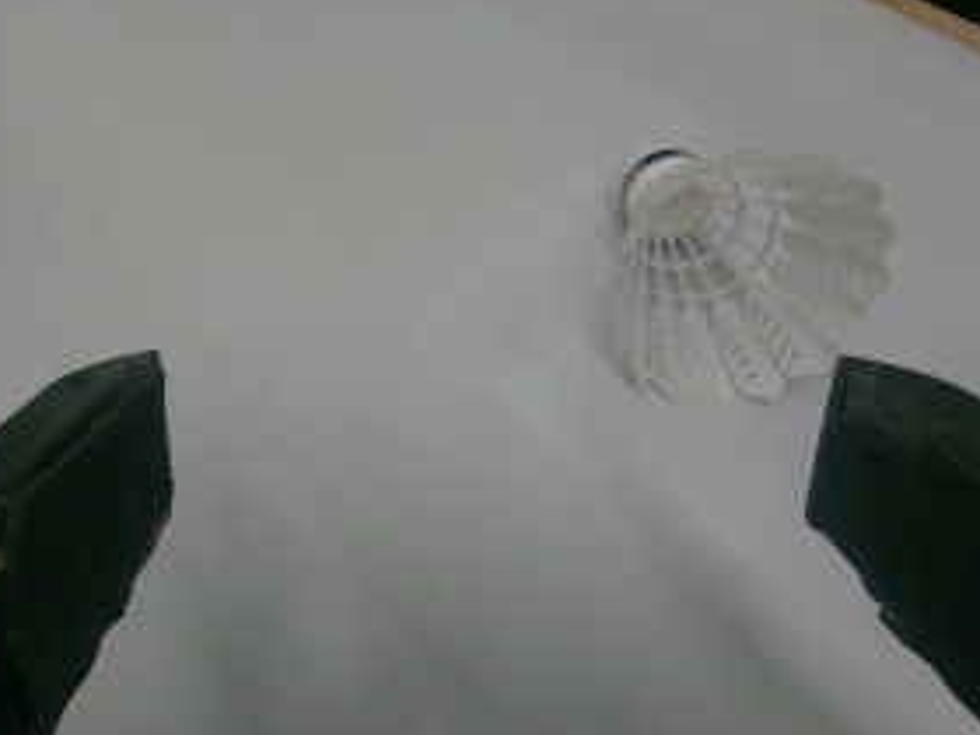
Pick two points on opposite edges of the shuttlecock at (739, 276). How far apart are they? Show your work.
Actual size ≈ 6.6 cm
Edge pixels: (617, 276), (887, 276)
Size in pixels = 887 - 617 = 270 px
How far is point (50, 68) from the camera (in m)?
0.25
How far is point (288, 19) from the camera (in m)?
0.29
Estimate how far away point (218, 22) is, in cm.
28.4
